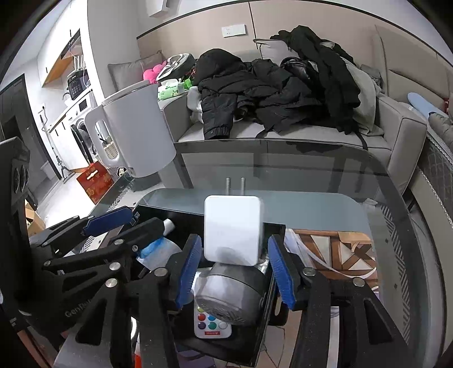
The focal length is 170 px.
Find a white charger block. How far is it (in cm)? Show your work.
Pixel: (233, 229)
Edge pixels: (204, 229), (263, 231)
Size in the image = sqrt((263 - 204)^2 + (231 - 229)^2) = 59 px
Real size ≈ 4.7 cm
Depth = focal length * real size / size in the image = 170 * 4.7 / 59 = 13.5 cm
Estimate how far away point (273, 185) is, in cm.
36.3
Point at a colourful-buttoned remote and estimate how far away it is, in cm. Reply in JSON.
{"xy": [212, 323], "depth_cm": 14.1}
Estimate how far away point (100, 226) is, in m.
0.14
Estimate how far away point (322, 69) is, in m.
0.49
